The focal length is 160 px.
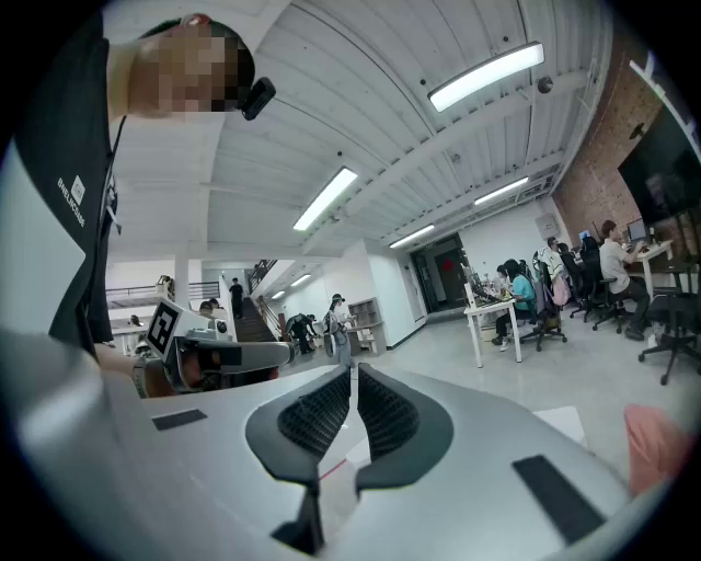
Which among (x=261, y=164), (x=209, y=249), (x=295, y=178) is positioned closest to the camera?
(x=261, y=164)

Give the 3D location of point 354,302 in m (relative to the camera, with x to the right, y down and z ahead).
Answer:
(-0.006, 0.607, 4.265)

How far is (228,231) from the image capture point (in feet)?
8.037

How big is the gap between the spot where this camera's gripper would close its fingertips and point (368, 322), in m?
3.976

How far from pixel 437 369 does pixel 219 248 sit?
4267 millimetres

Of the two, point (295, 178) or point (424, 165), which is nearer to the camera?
point (295, 178)

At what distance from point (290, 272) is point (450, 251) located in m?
5.115

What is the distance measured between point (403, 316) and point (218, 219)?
462.0 cm

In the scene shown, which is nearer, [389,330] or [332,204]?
[332,204]

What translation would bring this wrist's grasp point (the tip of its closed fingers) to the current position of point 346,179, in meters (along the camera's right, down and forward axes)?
(-0.080, -1.158, 1.533)

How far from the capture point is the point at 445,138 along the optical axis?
1.496m

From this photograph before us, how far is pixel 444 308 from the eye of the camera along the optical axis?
5193 millimetres

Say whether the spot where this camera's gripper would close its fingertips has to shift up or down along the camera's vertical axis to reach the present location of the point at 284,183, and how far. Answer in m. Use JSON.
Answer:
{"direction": "up", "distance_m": 1.344}

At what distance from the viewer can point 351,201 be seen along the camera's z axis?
2621mm

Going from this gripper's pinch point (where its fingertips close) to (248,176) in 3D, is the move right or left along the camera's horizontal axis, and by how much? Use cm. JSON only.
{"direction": "left", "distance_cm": 129.6}

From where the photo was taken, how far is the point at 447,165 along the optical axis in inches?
86.16

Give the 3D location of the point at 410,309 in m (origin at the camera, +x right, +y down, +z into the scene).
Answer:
(1.650, 0.884, 4.703)

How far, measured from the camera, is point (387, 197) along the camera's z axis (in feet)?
9.302

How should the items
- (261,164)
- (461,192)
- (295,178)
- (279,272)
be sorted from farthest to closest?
(279,272) > (461,192) > (295,178) > (261,164)

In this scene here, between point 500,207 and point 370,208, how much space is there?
376.9 cm

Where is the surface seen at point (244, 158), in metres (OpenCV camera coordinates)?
(-1.201, -1.330, 1.356)

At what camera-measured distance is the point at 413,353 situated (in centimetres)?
302.0

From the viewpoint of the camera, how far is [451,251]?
15.912ft

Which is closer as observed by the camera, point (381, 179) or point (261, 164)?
point (261, 164)

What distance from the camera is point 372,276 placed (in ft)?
13.056

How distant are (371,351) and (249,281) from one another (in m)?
5.094

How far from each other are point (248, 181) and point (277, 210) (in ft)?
2.478
